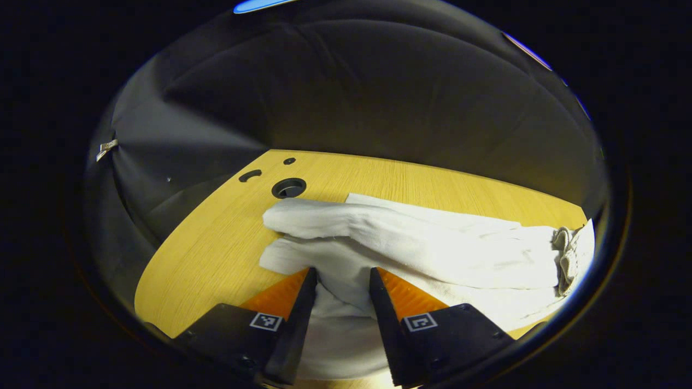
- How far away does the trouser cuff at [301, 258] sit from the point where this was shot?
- roughly 148 millimeters
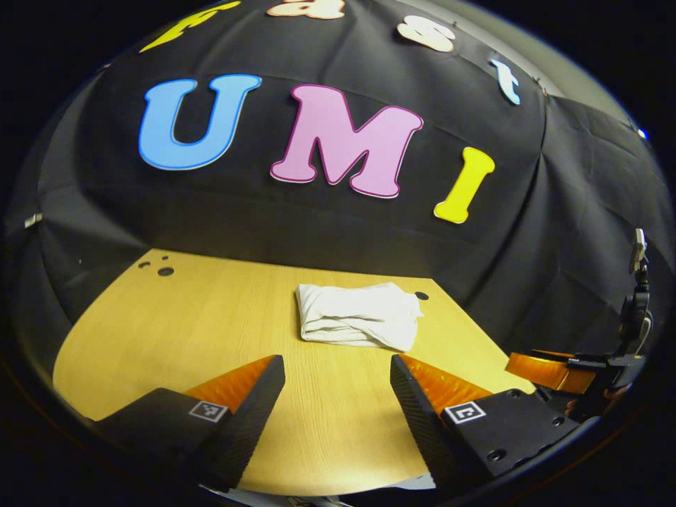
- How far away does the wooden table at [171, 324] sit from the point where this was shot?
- roughly 387 millimeters
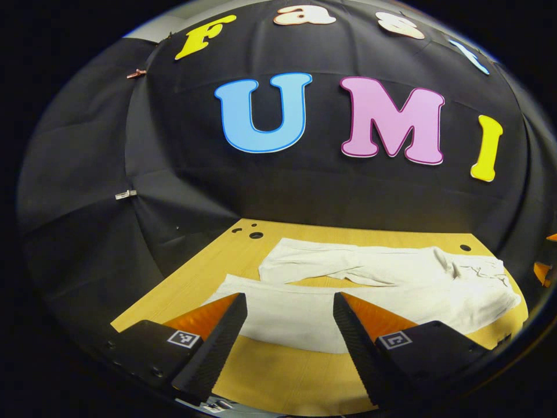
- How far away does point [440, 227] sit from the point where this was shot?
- roughly 553 millimeters
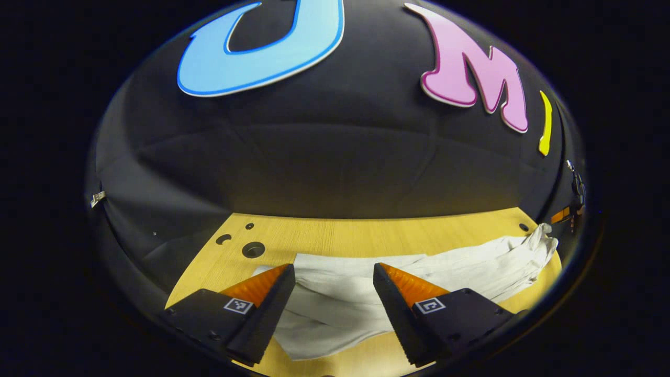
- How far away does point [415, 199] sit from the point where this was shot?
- roughly 350 millimeters
